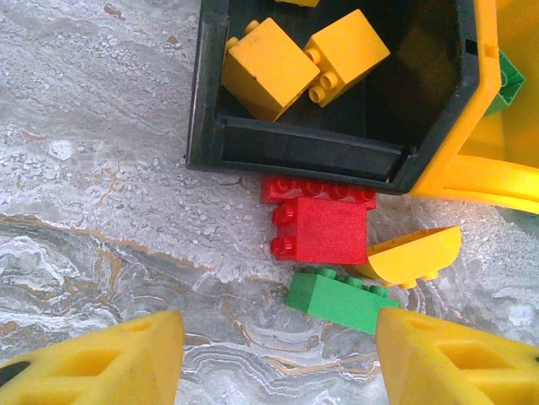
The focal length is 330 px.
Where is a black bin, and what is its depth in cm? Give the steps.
Location: (434, 71)
Opposite edges: (193, 97), (471, 97)
Size in the image = 471 − 193 = 278 px
True size ≈ 12.1 cm
Depth = focal length × true size ÷ size in the image = 330 × 12.1 ÷ 278 = 14.4 cm
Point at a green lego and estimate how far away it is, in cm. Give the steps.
Location: (338, 299)
Opposite edges: (335, 322), (350, 277)
Size in the image = √((350 − 335)² + (322 − 277)²) = 47 px
True size ≈ 2.4 cm
Depth = focal length × true size ÷ size in the image = 330 × 2.4 ÷ 47 = 16.9 cm
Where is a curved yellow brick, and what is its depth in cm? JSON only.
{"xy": [408, 257], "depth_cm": 17.5}
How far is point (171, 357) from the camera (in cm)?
8.4
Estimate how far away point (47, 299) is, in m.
0.15
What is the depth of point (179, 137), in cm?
18.1
